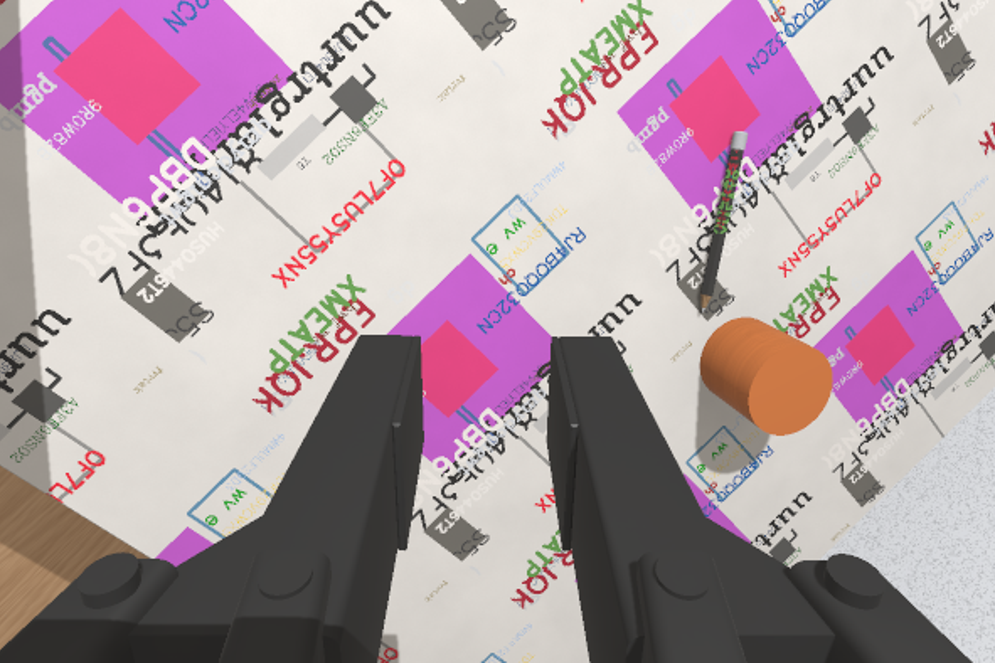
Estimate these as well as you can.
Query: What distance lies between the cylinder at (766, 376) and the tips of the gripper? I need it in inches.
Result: Approximately 12.0 inches.
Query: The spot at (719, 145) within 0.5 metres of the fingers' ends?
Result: Yes.
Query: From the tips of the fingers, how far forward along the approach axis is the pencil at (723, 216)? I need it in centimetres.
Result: Approximately 27.4 centimetres.
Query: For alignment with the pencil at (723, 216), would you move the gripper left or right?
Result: Right.
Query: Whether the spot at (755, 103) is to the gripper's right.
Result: Yes.
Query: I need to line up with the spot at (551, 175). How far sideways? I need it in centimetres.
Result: 3.7 centimetres right.
